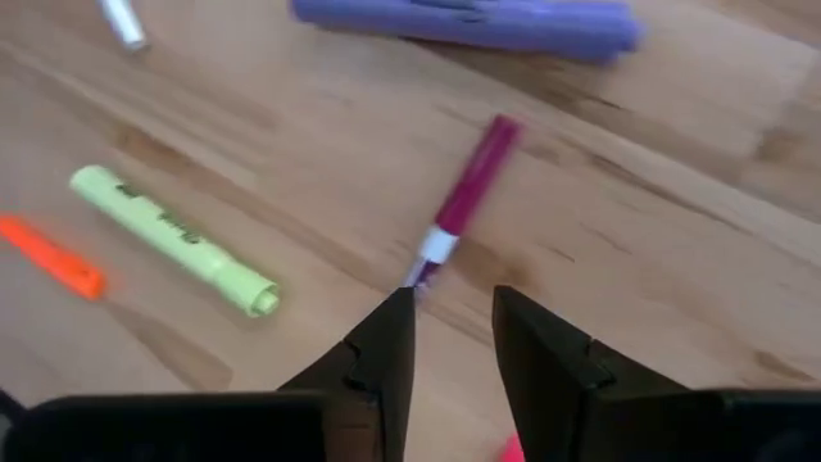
### If the gripper moves 20 cm in the direction it points, is it still short of the light green highlighter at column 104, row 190, or not? Reply YES or NO.
NO

### If the gripper moves 10 cm in the direction it points, is it still short of the red marker at column 494, row 148, or not? Reply YES or NO.
NO

### Horizontal alignment with the light green highlighter requires moving which way, left or right?
left

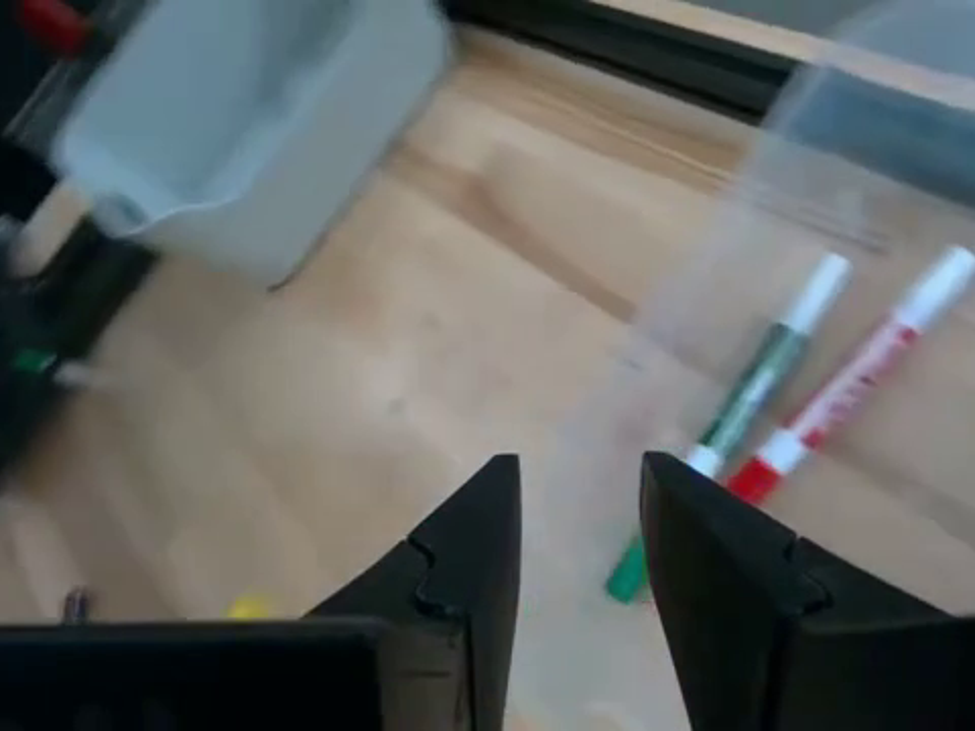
### If the gripper moves 20 cm in the direction it points, is it still short of the red-and-white marker at column 939, row 287, or not? Reply YES or NO.
NO

### If the gripper moves 20 cm in the direction it points, is it still short of the green marker at column 781, row 352, or not? Reply YES or NO.
NO

### Horizontal alignment with the red-and-white marker at column 939, row 287 requires moving which way, left or right?
right

